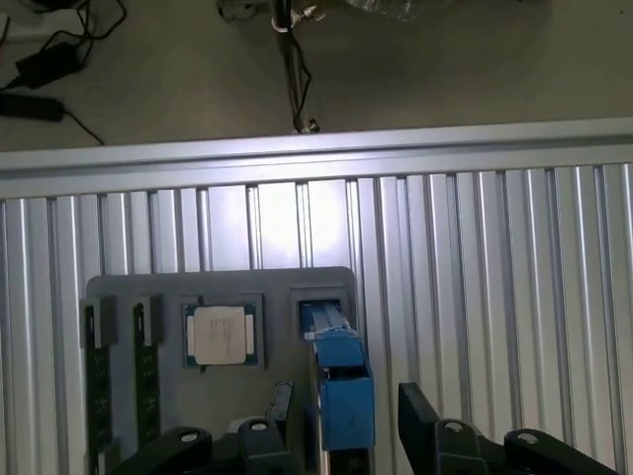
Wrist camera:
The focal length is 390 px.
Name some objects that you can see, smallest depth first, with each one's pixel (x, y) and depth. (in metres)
1. gray plastic tray: [210, 400], 0.293 m
2. white power strip: [46, 24], 1.139 m
3. black power adapter: [56, 61], 1.141 m
4. black power adapter: [46, 109], 1.153 m

